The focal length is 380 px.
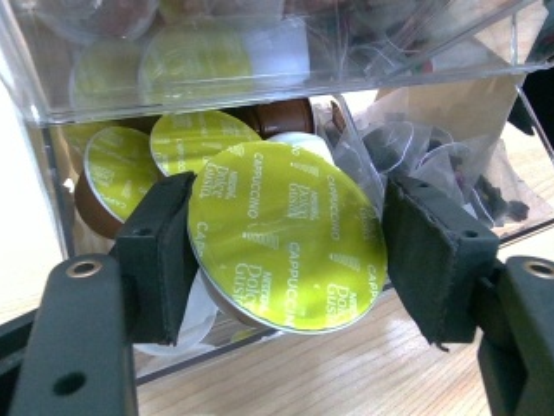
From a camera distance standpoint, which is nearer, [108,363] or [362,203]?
[108,363]

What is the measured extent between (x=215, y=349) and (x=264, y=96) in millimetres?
96

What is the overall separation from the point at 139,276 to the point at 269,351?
154 millimetres

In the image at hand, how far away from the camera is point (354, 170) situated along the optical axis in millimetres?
207

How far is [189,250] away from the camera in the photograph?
0.087m

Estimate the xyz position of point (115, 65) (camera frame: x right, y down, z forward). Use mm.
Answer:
(-50, -44, 114)

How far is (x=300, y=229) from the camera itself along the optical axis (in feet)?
0.274

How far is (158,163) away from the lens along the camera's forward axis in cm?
14.0

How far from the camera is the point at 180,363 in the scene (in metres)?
0.121

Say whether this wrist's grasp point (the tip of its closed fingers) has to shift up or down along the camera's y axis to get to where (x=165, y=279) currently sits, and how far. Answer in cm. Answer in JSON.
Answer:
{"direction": "down", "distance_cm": 1.8}

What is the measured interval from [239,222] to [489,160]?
8.56 inches

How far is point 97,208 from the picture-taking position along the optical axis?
14.8 cm

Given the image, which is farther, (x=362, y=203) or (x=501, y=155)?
(x=501, y=155)

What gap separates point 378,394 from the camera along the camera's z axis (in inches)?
7.98

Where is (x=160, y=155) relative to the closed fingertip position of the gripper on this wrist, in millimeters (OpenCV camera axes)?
(-47, -16, 35)

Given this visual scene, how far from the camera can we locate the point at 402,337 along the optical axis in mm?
229

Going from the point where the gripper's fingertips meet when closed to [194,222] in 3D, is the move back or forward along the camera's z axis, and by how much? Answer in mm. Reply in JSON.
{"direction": "back", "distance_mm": 30}

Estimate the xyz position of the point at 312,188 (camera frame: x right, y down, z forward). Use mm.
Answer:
(8, -5, 91)

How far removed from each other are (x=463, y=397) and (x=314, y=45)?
201mm

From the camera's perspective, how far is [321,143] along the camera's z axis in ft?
0.600

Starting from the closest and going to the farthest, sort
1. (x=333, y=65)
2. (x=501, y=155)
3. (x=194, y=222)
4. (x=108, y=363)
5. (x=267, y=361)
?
(x=108, y=363) < (x=194, y=222) < (x=333, y=65) < (x=267, y=361) < (x=501, y=155)

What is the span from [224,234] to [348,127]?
15.4 cm

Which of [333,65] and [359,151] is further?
[359,151]

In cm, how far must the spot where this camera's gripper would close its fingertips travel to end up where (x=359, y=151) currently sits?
11.1

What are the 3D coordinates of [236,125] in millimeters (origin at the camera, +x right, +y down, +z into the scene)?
(-19, -37, 170)

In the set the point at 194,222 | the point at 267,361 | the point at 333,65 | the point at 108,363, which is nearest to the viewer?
the point at 108,363
